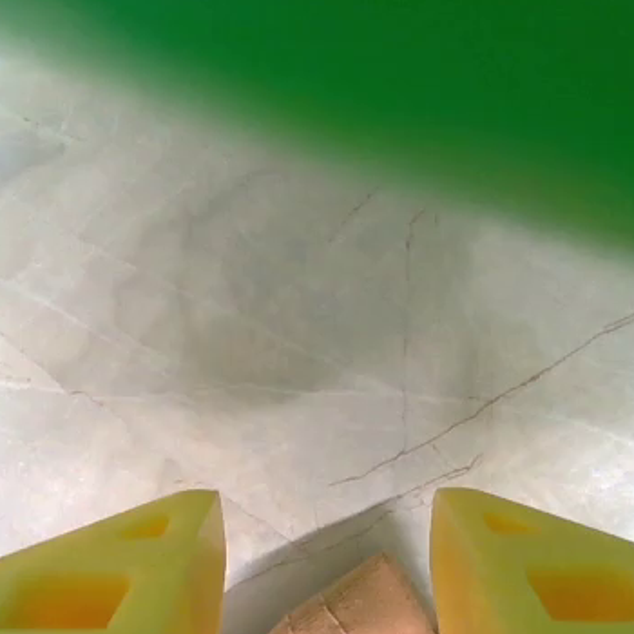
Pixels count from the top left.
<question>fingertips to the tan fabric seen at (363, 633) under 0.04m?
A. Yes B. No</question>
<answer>A</answer>
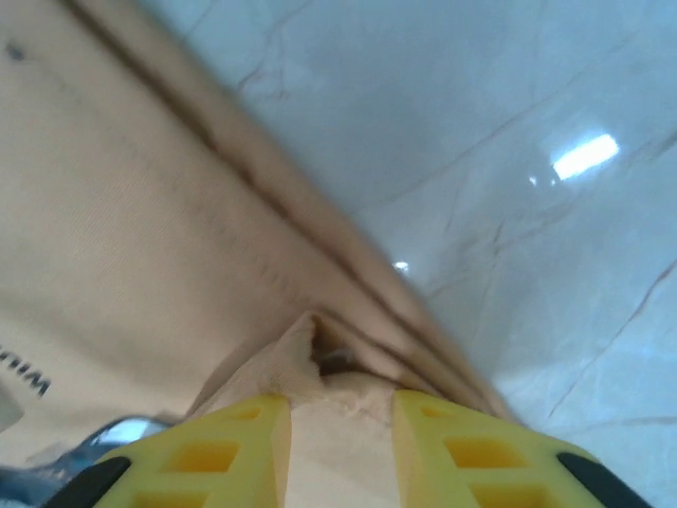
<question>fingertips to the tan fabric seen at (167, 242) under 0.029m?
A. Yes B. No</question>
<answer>B</answer>
